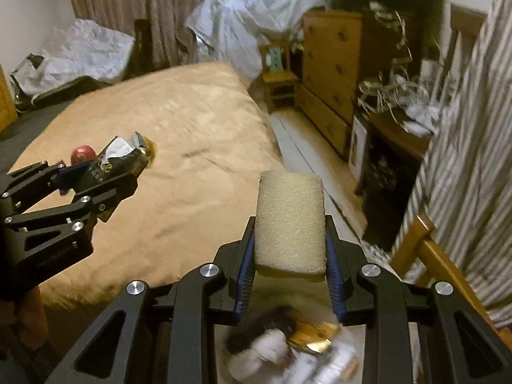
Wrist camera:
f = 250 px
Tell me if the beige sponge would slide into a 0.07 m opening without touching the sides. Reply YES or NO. YES
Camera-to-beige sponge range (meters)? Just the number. 0.100
